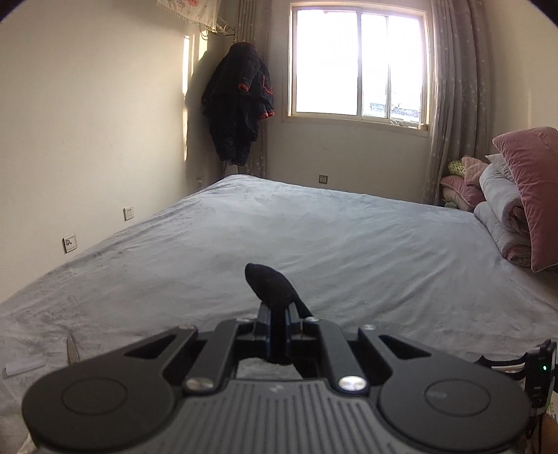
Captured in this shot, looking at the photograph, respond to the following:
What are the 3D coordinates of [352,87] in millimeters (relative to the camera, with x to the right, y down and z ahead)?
(739, -1545, 2137)

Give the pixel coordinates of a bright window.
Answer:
(359, 66)

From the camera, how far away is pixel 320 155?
2417 millimetres

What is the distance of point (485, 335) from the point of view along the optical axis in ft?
1.402

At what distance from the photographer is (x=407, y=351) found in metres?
0.078

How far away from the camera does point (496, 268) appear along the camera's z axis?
68.8cm

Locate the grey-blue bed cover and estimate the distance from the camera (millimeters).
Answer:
(314, 238), 881 millimeters

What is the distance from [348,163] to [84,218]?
223.5 centimetres

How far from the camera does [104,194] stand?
132.5 centimetres

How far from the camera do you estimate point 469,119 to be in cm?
165.8

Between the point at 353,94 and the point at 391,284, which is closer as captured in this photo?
the point at 391,284

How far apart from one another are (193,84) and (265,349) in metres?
2.435

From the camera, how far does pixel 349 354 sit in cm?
7.6

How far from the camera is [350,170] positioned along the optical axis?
2383 mm

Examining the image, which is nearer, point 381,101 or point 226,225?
point 226,225

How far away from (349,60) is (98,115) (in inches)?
87.86

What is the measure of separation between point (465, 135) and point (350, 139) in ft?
3.733

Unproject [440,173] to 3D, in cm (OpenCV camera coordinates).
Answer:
(145.5, -64.4, 191.8)

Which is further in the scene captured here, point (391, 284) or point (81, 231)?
point (81, 231)
